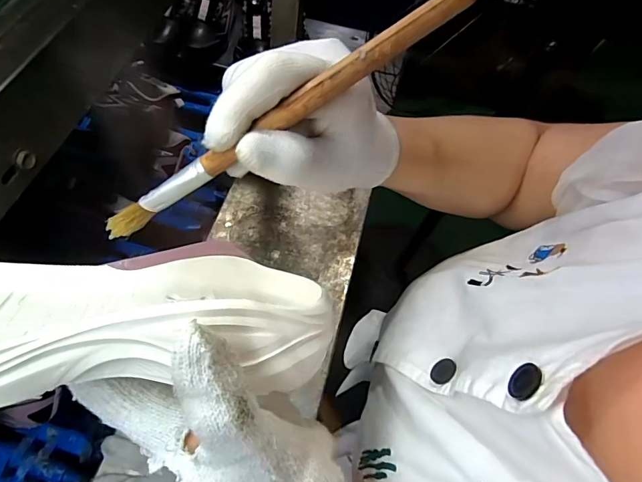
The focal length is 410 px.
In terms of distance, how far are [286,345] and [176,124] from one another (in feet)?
2.53

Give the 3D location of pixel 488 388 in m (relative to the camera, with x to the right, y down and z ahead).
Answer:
(0.079, 0.070, 0.212)

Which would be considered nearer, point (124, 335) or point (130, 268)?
point (124, 335)

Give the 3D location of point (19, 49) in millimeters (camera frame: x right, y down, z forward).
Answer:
(-227, -144, 278)

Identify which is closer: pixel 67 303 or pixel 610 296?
pixel 67 303

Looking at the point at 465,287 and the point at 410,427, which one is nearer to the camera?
the point at 410,427

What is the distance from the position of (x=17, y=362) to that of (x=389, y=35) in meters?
0.18

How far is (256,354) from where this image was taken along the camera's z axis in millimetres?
172

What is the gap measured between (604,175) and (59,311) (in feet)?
0.98

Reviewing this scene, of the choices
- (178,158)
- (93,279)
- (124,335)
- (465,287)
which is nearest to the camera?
(124,335)

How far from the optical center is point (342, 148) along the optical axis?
0.656 feet

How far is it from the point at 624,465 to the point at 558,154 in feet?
0.69

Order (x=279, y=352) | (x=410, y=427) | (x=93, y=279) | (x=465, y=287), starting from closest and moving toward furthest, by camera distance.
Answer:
(x=279, y=352)
(x=93, y=279)
(x=410, y=427)
(x=465, y=287)

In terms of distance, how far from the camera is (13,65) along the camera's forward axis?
0.889 feet

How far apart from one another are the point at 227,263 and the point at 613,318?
0.19 meters

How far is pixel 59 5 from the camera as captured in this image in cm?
30.4

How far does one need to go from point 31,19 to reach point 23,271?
22.5cm

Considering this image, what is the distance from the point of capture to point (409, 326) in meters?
0.30

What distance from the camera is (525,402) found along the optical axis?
7.41 inches

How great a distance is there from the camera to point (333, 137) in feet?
0.66

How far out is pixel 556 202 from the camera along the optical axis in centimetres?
29.1

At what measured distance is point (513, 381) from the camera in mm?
198

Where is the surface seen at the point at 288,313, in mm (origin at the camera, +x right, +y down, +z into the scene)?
(-15, 31, 179)
